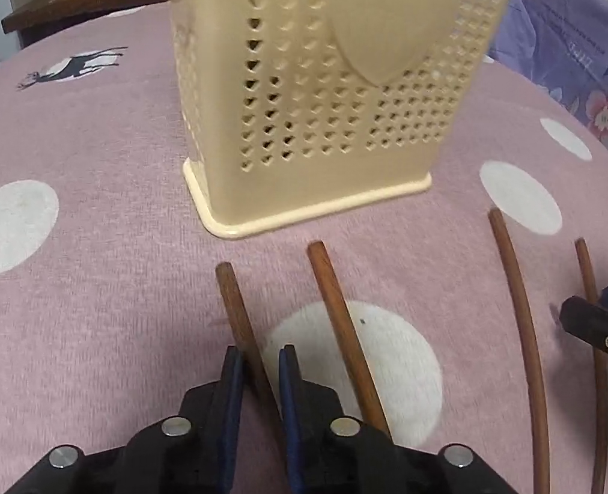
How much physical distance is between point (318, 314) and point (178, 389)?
6.1cm

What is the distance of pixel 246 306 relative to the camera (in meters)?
0.14

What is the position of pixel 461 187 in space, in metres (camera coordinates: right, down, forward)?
(0.098, -0.037, 0.212)

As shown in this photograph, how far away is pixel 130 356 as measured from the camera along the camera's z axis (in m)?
0.12

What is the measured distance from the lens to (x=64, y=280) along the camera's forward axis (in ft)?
0.44

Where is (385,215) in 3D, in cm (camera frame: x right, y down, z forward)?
(4.2, -1.6, 18.5)

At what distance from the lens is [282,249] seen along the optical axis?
161mm

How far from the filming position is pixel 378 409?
0.12m

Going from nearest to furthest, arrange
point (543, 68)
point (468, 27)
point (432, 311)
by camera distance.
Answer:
point (468, 27) → point (432, 311) → point (543, 68)

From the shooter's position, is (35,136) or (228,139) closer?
(228,139)

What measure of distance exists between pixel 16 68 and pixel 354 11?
375 millimetres

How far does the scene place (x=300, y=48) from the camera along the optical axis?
0.338 ft

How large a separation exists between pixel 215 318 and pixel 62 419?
0.07 metres

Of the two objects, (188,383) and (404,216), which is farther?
(404,216)

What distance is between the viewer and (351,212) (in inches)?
7.19

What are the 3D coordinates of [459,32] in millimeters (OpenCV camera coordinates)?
(65, -86, 121)

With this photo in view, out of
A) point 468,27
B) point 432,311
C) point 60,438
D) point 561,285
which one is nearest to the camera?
point 60,438

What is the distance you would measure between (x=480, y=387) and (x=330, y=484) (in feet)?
0.33

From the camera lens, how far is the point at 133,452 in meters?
0.06

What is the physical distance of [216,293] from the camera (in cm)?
14.3

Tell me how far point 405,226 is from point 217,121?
108mm

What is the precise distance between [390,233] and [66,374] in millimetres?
156

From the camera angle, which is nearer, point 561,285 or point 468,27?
point 468,27
